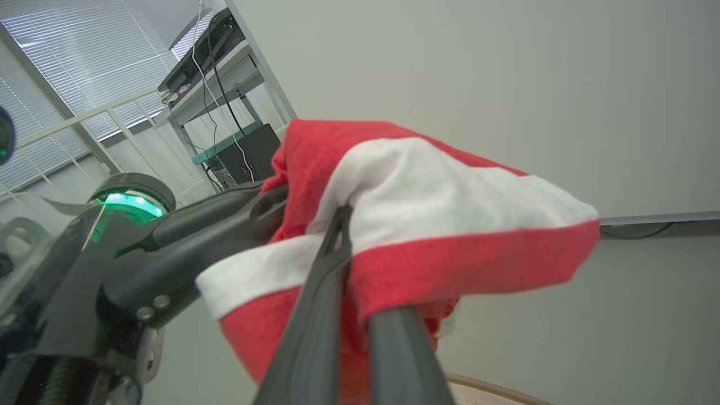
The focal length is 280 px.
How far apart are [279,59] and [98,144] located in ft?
10.018

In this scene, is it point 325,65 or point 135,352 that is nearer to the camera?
point 135,352

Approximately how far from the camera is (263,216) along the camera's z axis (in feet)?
0.315

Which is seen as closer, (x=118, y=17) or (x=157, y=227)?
(x=157, y=227)

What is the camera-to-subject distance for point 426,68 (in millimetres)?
556

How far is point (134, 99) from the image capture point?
2871 millimetres

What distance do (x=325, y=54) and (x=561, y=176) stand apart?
579mm

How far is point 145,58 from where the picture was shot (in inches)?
114.34

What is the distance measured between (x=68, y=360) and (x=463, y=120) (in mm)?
633

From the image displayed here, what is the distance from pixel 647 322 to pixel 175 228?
696 millimetres

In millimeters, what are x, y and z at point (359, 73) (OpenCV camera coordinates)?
(1, -290, 627)

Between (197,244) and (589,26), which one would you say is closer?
(197,244)

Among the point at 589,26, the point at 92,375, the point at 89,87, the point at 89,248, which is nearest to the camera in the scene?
the point at 92,375

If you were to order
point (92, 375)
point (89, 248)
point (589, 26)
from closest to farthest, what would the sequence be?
point (92, 375), point (89, 248), point (589, 26)

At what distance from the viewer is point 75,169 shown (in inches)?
93.95

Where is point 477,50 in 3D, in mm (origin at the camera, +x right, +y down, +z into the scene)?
(216, -272, 496)

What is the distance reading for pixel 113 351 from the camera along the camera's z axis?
0.234ft

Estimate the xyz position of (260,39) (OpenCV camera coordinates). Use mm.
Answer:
(-251, -410, 692)

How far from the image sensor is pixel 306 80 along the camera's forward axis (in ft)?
2.309

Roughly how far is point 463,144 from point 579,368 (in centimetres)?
46.5

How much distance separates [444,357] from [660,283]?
43.3cm

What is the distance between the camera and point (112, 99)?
8.955 feet

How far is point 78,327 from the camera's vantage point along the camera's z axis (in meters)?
0.068
